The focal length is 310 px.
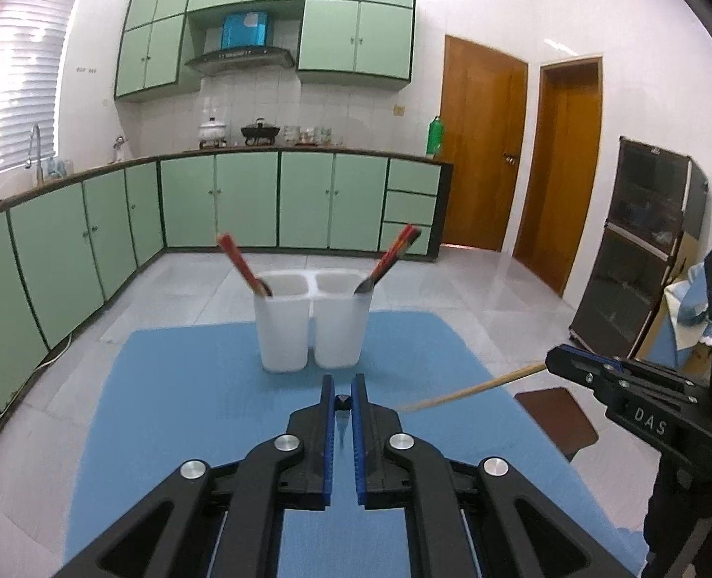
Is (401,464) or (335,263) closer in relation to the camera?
(401,464)

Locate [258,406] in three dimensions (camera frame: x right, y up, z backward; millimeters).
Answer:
(-118, -143, -338)

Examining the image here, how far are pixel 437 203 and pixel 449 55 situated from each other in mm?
1440

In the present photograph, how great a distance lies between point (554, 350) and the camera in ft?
0.56

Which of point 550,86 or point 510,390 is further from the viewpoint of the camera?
point 550,86

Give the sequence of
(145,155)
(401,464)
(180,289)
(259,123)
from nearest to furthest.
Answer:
(401,464), (180,289), (259,123), (145,155)

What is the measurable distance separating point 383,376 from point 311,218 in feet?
5.89

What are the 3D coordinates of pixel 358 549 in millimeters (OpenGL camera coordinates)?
(6, -229, -195)

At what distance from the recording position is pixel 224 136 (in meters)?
1.94

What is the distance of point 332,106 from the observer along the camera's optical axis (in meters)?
2.16

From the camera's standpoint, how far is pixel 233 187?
190.7cm

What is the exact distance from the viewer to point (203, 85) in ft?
6.29

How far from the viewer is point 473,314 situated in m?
1.64

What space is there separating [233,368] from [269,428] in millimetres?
119

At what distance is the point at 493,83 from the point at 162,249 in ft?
10.43

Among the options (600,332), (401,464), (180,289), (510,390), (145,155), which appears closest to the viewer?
(401,464)

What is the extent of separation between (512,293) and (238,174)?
6.822 feet

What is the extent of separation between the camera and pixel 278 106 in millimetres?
2106

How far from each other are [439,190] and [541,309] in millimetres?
1090

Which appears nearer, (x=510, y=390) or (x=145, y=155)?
(x=510, y=390)

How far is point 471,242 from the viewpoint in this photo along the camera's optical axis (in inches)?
110.29

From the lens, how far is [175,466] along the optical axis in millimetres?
238

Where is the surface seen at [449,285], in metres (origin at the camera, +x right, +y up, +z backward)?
(0.624, 0.025, -1.962)
